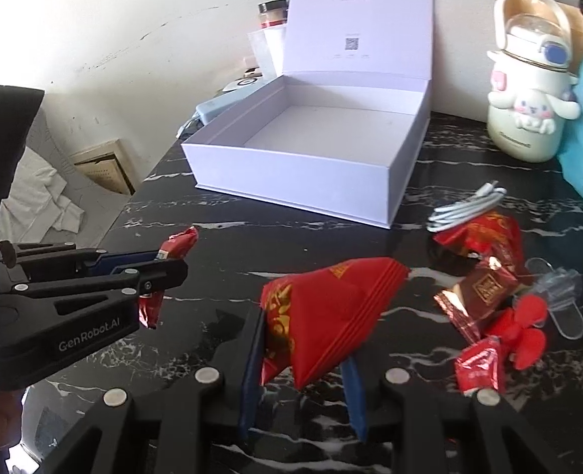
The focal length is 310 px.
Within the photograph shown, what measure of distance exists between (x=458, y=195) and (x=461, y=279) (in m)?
0.098

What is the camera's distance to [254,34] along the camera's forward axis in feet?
1.555

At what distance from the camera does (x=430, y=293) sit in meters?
0.197

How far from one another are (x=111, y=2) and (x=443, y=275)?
0.928 metres

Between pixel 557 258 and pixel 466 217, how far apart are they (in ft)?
0.333

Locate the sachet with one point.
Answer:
(173, 247)

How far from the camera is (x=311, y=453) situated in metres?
0.141

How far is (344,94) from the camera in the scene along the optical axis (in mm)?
409

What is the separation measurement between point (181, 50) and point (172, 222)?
1.847ft

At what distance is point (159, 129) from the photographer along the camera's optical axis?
802mm

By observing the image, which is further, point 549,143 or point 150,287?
point 549,143

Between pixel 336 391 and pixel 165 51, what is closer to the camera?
pixel 336 391

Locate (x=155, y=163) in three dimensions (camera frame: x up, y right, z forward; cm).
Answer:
(23.2, -43.3, 89.5)

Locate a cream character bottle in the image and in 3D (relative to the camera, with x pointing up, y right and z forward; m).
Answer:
(529, 88), at (0.146, 0.231, 0.207)

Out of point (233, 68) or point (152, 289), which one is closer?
point (152, 289)

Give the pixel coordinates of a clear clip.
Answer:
[556,300]

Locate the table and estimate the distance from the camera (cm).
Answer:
(250, 239), 27.0 cm

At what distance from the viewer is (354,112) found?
0.408 m

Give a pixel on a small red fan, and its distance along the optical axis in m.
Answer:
[521,329], 0.136 m

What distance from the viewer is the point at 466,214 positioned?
0.196 metres

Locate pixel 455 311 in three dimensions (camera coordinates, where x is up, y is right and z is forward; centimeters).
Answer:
(-4.9, 10.6, 17.6)

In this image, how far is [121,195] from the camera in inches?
36.09
